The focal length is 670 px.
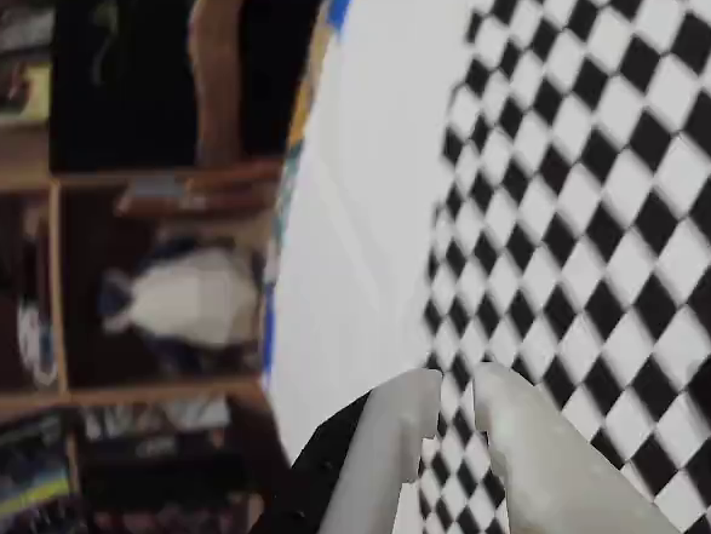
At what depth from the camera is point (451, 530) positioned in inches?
14.68

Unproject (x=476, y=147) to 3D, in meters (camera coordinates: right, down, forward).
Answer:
(0.061, -0.061, 0.328)

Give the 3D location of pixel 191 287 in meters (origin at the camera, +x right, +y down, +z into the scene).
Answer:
(-0.336, 0.041, 1.321)

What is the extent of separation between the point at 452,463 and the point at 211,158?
1.653 feet

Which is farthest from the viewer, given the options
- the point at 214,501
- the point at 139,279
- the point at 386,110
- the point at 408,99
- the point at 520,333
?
the point at 139,279

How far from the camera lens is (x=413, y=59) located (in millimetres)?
388

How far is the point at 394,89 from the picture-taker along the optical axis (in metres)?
0.415

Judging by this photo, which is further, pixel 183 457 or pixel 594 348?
pixel 183 457

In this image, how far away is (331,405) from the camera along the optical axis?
0.561 m

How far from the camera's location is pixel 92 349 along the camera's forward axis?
1365 millimetres

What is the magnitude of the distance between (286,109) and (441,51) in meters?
0.432

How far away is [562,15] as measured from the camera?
0.256m

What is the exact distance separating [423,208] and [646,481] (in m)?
0.213

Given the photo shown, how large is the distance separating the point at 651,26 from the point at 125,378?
1401mm

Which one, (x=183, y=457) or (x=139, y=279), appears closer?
(x=183, y=457)

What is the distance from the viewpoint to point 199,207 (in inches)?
50.76

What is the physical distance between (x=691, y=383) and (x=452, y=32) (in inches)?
9.06

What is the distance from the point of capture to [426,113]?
1.234 ft

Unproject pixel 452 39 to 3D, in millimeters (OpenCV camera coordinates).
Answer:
(51, -125, 344)

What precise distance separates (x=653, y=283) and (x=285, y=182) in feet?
1.559

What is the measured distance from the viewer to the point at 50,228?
1236 mm

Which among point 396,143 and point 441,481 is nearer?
point 441,481

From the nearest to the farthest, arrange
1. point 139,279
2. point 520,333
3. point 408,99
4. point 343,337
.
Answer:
point 520,333 → point 408,99 → point 343,337 → point 139,279
